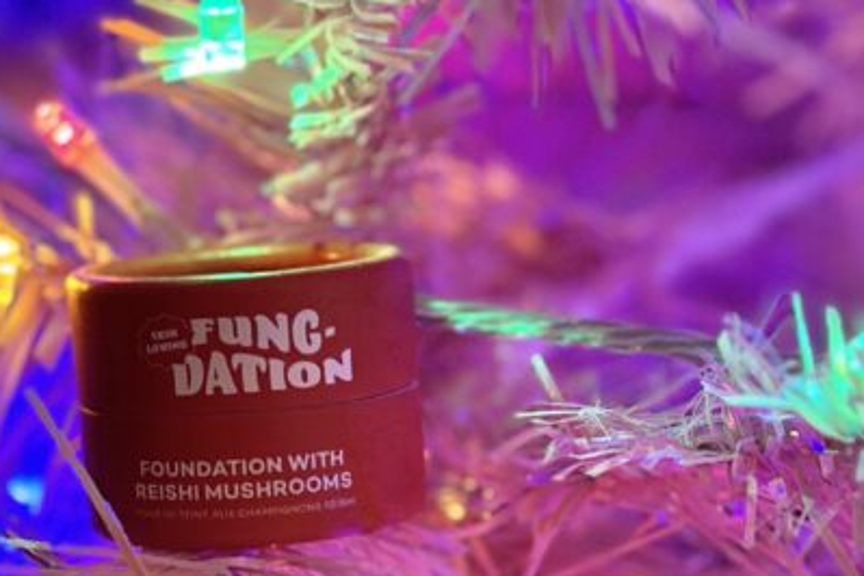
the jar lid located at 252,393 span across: 4.2 centimetres
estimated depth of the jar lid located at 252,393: 31.2 centimetres
